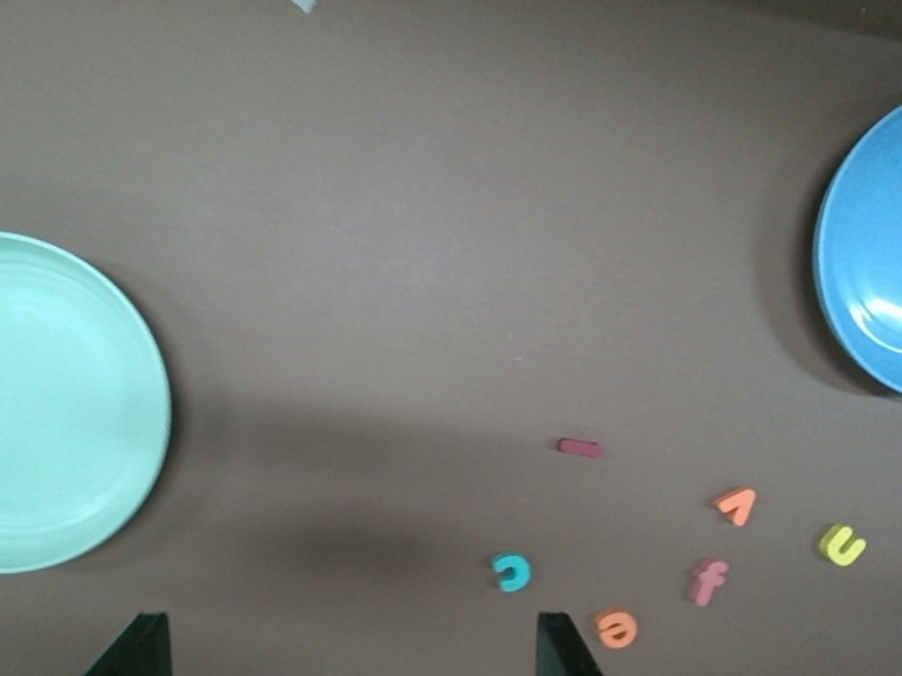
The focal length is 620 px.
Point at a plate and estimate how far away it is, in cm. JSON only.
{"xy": [24, 404], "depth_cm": 37.5}
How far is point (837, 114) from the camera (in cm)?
39.6
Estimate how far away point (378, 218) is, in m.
0.384
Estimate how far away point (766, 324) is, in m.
0.408
